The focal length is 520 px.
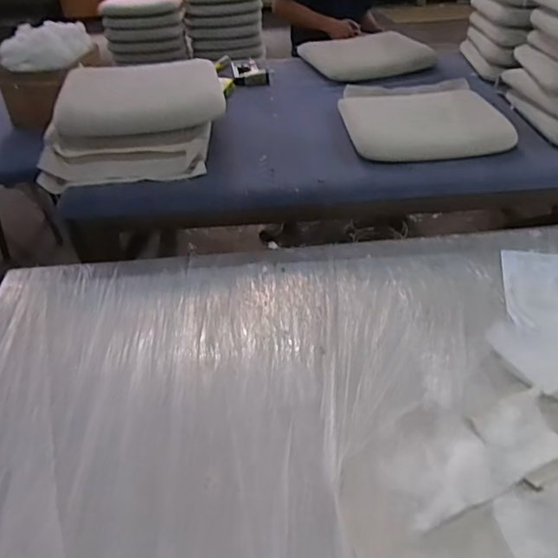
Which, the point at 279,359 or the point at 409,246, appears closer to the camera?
the point at 279,359

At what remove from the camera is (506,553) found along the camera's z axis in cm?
77.4

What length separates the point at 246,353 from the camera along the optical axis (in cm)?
109.8

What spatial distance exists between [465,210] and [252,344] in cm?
173.5

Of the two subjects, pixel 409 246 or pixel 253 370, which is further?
pixel 409 246

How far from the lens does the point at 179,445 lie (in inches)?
37.61

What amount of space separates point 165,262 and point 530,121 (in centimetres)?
111.9

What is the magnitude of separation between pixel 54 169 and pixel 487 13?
58.41 inches

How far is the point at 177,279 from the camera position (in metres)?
1.287

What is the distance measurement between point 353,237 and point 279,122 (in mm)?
975

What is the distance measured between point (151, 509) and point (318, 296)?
1.915 ft

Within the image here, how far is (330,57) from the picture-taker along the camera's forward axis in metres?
1.921

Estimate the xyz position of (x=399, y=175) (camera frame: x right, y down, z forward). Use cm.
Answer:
(32.0, -27.7, 138.0)

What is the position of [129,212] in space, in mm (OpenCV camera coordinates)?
(-415, -185, 1433)

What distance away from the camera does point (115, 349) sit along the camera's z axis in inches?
44.09

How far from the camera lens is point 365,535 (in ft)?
2.626

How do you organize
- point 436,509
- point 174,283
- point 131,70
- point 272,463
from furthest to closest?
point 131,70 → point 174,283 → point 272,463 → point 436,509

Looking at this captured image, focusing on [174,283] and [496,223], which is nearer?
[174,283]

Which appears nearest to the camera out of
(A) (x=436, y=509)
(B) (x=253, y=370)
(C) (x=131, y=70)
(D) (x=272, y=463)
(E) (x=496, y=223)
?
(A) (x=436, y=509)

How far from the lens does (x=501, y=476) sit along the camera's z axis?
845 millimetres

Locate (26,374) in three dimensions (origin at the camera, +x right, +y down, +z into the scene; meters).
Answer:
(-0.521, 0.196, 1.067)

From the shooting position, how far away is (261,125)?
162.6 centimetres

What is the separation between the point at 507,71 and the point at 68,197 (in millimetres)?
1388
